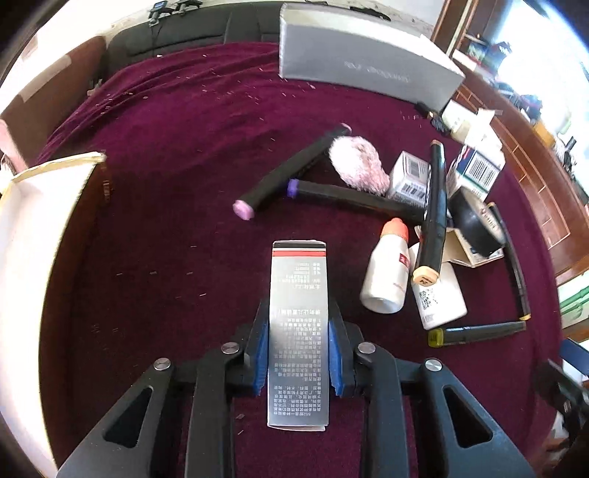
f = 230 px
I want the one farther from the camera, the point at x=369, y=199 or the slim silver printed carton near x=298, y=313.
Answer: the point at x=369, y=199
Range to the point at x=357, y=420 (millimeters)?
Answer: 114 millimeters
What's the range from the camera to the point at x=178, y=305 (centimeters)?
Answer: 13 centimeters
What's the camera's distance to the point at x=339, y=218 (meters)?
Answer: 0.18 meters
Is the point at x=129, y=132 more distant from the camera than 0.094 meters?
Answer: yep
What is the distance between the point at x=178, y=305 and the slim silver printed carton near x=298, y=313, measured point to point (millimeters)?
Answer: 88 millimeters
